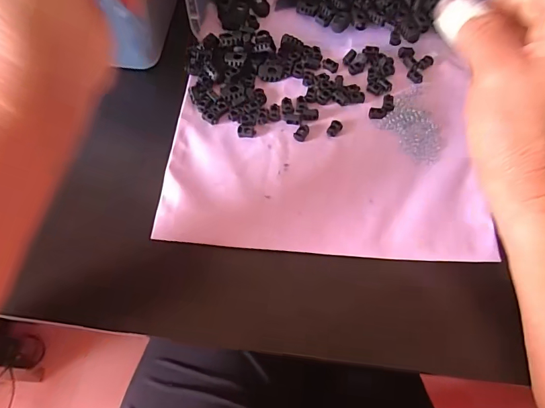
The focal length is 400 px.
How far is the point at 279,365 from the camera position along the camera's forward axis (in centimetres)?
39.2

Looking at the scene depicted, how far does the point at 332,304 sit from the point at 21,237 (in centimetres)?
26.1

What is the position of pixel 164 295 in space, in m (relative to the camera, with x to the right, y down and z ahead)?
(-0.095, 0.081, 0.363)

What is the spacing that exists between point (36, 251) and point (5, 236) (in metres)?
0.09

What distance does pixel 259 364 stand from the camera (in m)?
0.39

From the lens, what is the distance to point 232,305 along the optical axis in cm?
38.5

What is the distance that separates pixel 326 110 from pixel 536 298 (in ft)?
0.71

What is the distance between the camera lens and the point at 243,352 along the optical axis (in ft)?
1.27

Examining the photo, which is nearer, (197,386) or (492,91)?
(492,91)

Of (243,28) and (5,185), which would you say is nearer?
(5,185)

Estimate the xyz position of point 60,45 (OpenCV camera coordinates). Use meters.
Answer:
(-0.090, -0.068, 0.179)

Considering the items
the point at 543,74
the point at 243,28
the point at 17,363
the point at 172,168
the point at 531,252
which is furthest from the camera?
the point at 17,363

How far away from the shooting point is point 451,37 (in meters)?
0.23

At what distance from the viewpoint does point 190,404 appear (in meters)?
0.38

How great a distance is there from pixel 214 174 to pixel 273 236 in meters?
0.07

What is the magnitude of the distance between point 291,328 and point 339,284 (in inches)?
2.48

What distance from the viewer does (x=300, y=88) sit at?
14.34 inches

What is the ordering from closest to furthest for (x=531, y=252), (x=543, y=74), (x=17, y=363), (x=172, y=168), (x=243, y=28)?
(x=543, y=74), (x=531, y=252), (x=172, y=168), (x=243, y=28), (x=17, y=363)

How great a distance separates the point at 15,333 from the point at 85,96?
38.05 inches

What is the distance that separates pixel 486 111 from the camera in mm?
206

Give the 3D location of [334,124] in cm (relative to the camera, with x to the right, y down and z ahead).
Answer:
(5.5, -6.9, 34.5)

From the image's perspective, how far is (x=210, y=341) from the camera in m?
0.38

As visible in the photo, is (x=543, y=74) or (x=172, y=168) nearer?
(x=543, y=74)
